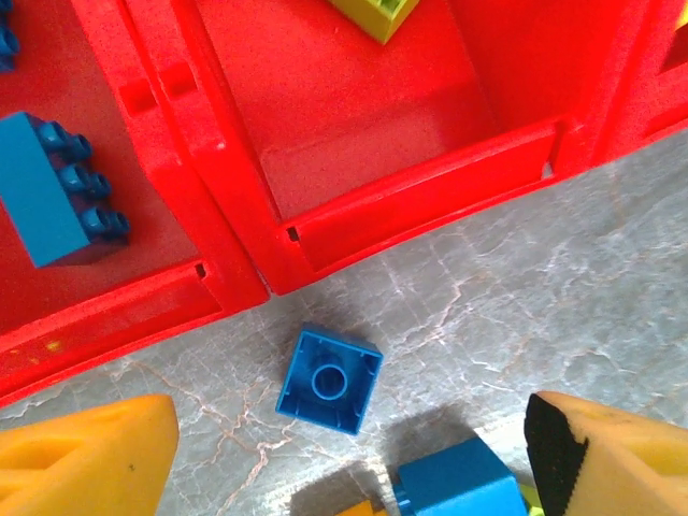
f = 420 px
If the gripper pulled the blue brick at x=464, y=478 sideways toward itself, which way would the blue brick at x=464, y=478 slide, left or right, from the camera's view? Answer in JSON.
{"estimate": "left"}
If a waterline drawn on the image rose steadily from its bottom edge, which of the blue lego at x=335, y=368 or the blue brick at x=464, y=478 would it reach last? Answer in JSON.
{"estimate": "the blue lego"}
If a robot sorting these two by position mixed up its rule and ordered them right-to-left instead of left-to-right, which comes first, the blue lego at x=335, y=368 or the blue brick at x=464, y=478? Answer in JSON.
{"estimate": "the blue brick"}
